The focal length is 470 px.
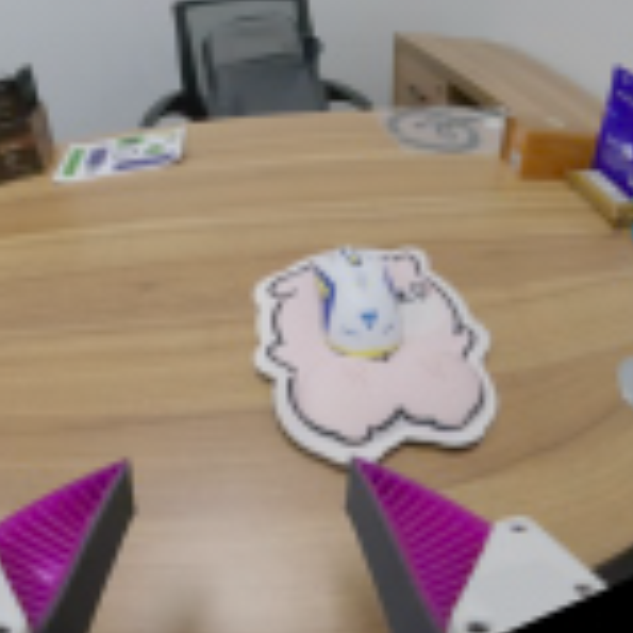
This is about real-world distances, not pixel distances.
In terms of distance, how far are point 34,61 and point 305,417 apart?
1.884 m

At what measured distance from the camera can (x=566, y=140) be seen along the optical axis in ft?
1.904

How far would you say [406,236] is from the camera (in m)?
0.498

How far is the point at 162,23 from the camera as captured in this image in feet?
4.750

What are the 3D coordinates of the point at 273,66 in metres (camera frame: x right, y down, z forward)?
(-0.098, -0.711, 1.193)

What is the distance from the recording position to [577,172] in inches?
23.31

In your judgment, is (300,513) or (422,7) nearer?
(300,513)

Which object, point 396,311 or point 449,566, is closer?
point 449,566

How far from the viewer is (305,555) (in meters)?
0.262

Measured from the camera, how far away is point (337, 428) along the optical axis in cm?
31.4

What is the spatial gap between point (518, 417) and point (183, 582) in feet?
0.875

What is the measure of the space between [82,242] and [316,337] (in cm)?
30.2

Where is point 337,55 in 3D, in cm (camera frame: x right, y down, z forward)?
(12.5, -104.1, 167.6)

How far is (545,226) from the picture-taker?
526mm

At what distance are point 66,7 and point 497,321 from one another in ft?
6.019

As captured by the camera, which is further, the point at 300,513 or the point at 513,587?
the point at 300,513

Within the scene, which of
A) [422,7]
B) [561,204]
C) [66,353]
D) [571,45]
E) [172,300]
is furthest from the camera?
[422,7]

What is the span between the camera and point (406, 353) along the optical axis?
368 millimetres

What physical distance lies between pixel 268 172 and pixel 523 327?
0.377m

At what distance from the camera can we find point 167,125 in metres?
1.777

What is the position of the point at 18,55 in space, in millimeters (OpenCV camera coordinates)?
(-1153, -1054, 1365)

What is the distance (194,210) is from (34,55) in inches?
61.97

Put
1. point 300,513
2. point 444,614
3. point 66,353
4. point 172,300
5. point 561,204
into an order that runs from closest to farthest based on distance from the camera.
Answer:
1. point 444,614
2. point 300,513
3. point 66,353
4. point 172,300
5. point 561,204
